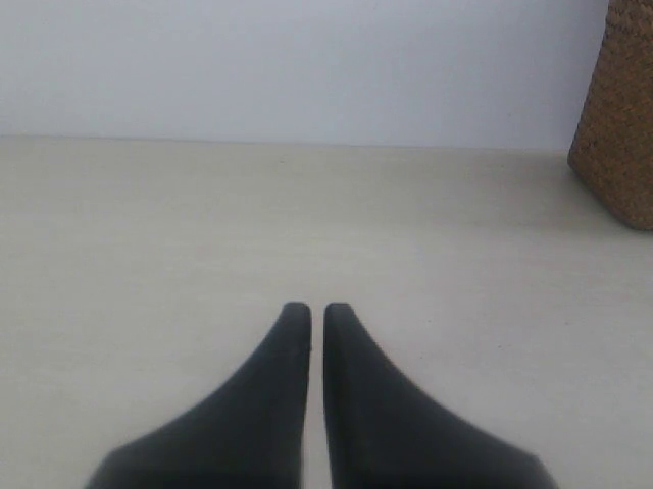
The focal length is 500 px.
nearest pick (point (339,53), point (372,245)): point (372,245)
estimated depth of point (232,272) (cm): 44.5
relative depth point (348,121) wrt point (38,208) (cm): 13.9
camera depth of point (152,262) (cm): 45.8
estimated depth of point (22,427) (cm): 31.2
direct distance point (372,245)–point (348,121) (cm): 24.9
